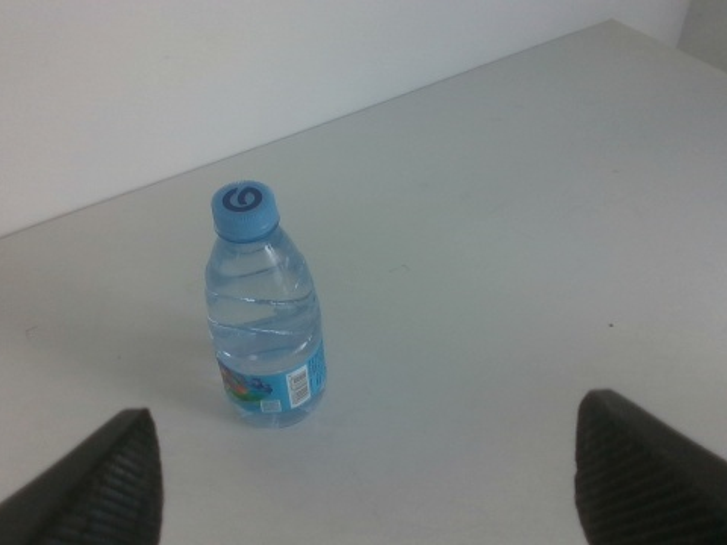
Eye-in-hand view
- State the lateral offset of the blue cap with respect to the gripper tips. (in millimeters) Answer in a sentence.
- For the fingers to line up with the blue cap, the hand should shift 57 mm to the left.
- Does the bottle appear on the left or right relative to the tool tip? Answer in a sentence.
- To line up with the bottle, the gripper must shift left.
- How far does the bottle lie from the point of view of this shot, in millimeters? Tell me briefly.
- Measured from the camera, the bottle is 356 mm away.
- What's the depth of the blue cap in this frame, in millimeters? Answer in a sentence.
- In camera coordinates, the blue cap has a depth of 332 mm.
